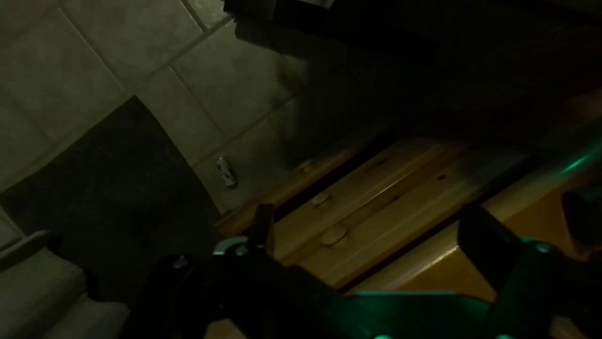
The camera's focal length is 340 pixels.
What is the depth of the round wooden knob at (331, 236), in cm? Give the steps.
Actual size ≈ 4.2 cm
Edges: (323, 243), (345, 227)
Size in the image = √((345 − 323)² + (243 − 227)²) = 27 px
Distance = focal length × actual size / size in the image = 340 × 4.2 / 27 = 52.9 cm
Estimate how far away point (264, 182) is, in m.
1.167
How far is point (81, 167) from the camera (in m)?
1.121
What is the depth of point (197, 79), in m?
1.105
